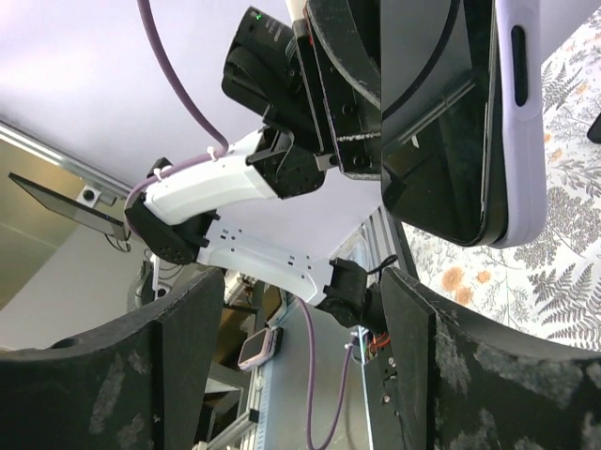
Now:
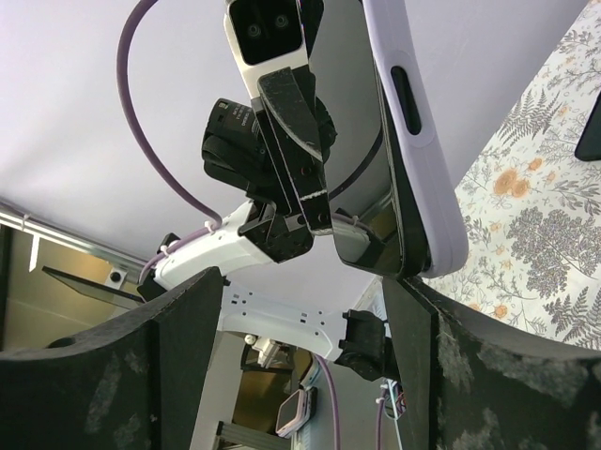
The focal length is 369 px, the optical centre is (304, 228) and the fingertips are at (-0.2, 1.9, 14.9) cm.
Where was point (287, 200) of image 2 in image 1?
[320, 137]
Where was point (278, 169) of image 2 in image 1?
[314, 103]
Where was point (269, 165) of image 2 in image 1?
[296, 91]
